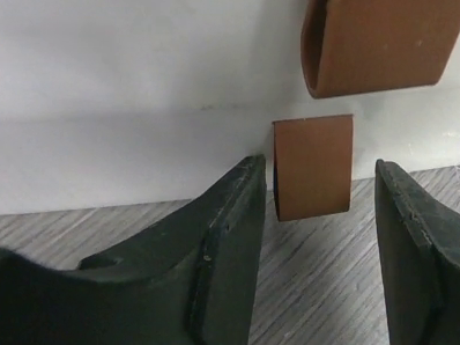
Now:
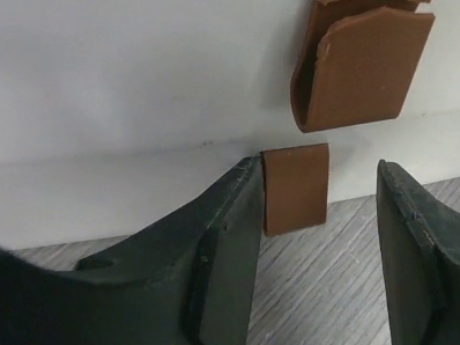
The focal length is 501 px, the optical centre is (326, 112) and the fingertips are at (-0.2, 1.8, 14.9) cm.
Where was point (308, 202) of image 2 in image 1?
[327, 185]
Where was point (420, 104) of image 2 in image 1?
out of view
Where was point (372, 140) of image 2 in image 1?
[405, 112]
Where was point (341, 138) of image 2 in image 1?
[367, 108]
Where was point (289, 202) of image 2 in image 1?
[305, 184]
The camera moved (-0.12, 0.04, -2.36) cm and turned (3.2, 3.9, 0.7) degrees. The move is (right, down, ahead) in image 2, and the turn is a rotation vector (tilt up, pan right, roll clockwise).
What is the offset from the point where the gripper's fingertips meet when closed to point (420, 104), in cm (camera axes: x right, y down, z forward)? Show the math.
In image 1: out of view, so can't triangulate
Depth by eye: about 13.8 cm
Right of the camera = (x - centre x) * depth / focal length = (420 - 326) * 13.8 / 501 = 2.6 cm
Down from the camera = (y - centre y) * depth / focal length = (104 - 112) * 13.8 / 501 = -0.2 cm
From the fingertips = (right, down, depth) - fingertips = (2.6, -0.2, 13.8) - (-0.2, 1.8, 14.9) = (2.8, -2.0, -1.1) cm
Between the fingers? no
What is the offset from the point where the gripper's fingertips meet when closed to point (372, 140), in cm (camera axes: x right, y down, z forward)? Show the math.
In image 1: (405, 112)
Lens distortion: small
Corrected for the turn = (405, 112) rotated by (-3.2, -3.9, -0.7) degrees = (371, 139)
Parallax in x = 371 - 372 = -1 px, too small to triangulate
Depth by eye: about 15.3 cm
Right of the camera = (x - centre x) * depth / focal length = (372 - 326) * 15.3 / 501 = 1.4 cm
Down from the camera = (y - centre y) * depth / focal length = (140 - 112) * 15.3 / 501 = 0.9 cm
From the fingertips = (right, down, depth) - fingertips = (1.4, 0.9, 15.3) - (-0.2, 1.8, 14.9) = (1.6, -0.9, 0.4) cm
Between the fingers? maybe
